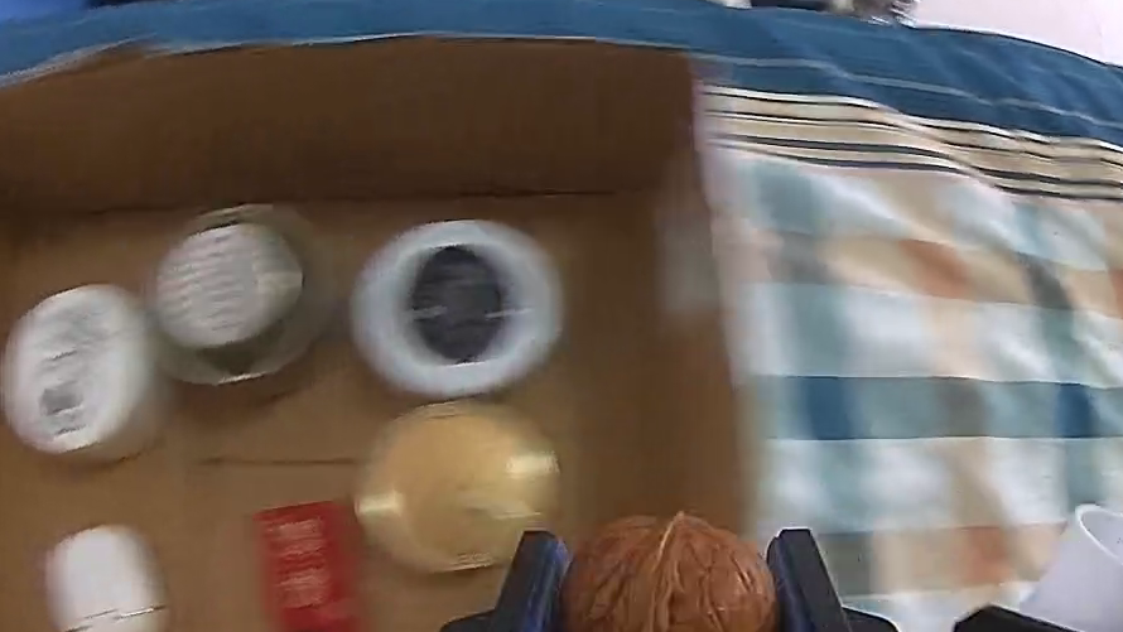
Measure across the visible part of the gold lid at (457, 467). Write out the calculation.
Actual size ≈ 6.3 cm
Opposite edges: (457, 404), (457, 572)
Apparent size = 572 - 404 = 168 px
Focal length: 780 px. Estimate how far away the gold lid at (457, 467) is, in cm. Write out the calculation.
Distance from the camera = focal length * actual size / apparent size = 780 * 6.3 / 168 = 29.2 cm
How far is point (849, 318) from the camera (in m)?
0.366
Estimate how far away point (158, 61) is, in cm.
21.7
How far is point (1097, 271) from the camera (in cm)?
39.7
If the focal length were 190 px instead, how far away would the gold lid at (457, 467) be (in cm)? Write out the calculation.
Distance from the camera = focal length * actual size / apparent size = 190 * 6.3 / 168 = 7.1 cm
